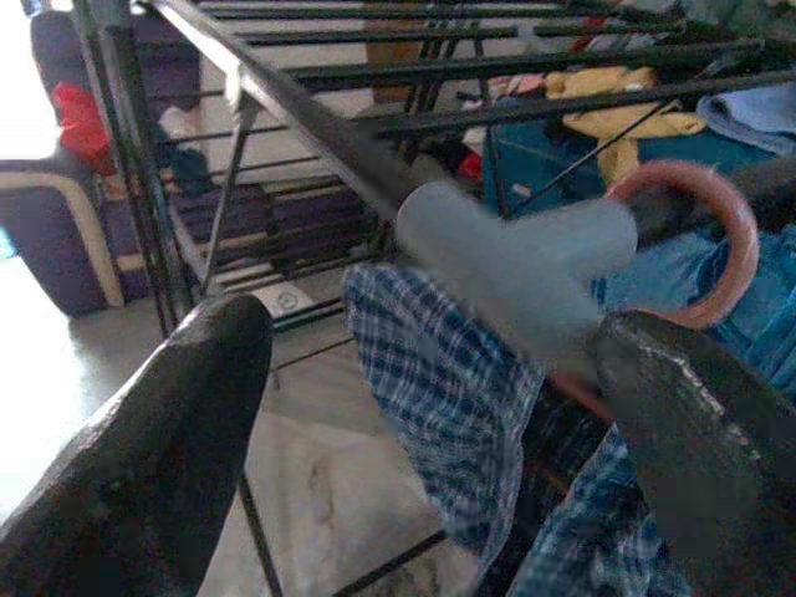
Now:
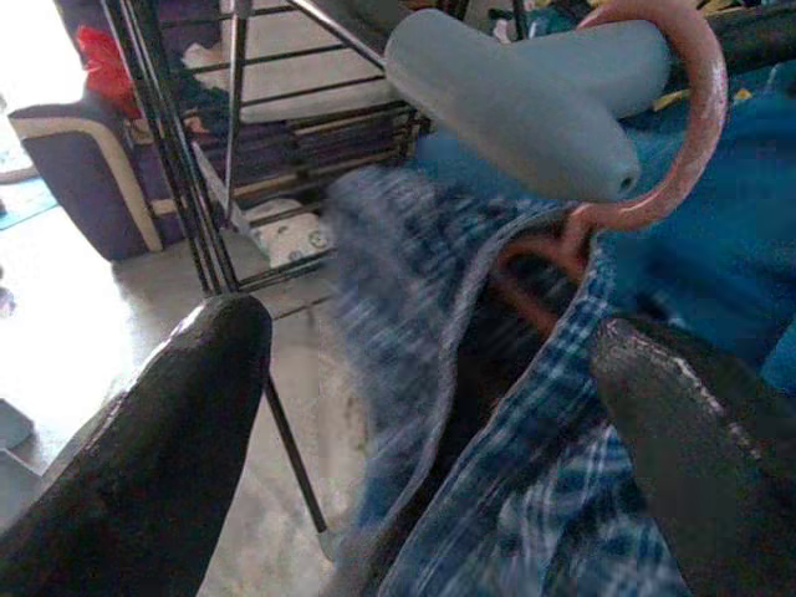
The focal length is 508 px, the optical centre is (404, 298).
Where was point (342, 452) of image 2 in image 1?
[305, 525]
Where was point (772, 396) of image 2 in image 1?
on the gripper
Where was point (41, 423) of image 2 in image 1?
out of view
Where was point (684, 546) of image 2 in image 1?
on the gripper
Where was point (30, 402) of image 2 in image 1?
out of view
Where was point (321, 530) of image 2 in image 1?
out of view
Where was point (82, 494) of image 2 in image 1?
on the gripper
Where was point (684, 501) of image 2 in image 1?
on the gripper
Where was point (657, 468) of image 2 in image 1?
on the gripper
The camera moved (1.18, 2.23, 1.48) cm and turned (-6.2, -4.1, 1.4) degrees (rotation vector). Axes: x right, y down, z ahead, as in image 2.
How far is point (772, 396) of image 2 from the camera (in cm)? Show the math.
Match in image 1: it moves with the camera, so can't triangulate
Estimated depth ≈ 6.6 cm
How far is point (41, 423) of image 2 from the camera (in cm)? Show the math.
Match in image 1: out of view, so can't triangulate
Estimated depth ≈ 102.3 cm
